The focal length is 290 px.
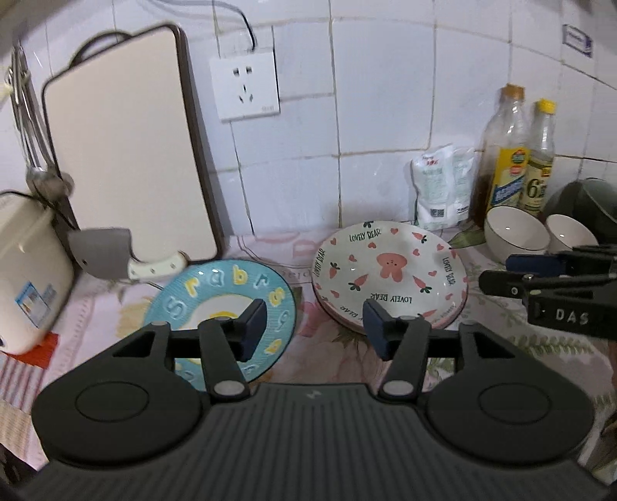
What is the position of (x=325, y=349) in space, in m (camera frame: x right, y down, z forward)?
(0.016, 0.127, 0.319)

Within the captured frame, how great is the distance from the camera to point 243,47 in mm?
313

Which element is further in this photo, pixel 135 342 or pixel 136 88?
pixel 136 88

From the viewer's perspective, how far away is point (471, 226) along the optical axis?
473mm

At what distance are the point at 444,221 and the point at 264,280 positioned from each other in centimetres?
29.9

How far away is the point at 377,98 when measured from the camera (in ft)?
1.225

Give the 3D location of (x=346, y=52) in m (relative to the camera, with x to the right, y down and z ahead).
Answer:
(0.046, -0.251, 0.330)

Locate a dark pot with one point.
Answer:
[586,200]

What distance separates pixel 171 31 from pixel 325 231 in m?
0.395

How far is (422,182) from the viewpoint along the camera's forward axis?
42.1 cm

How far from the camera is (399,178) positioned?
0.458 metres

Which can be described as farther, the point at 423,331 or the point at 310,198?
the point at 310,198

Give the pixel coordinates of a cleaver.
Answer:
(112, 258)

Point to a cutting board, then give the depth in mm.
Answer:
(127,146), 341 mm

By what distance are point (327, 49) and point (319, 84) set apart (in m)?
0.053

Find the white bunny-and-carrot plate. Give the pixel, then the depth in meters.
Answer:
[390,269], 0.386 meters

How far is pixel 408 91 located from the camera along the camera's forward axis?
1.209 ft

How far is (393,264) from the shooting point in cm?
39.5

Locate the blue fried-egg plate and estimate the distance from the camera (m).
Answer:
[231,278], 0.400 m

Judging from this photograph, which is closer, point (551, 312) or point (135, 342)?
point (135, 342)

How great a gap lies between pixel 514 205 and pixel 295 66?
0.435 metres

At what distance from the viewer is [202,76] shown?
32.9 centimetres

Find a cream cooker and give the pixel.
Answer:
(27, 269)
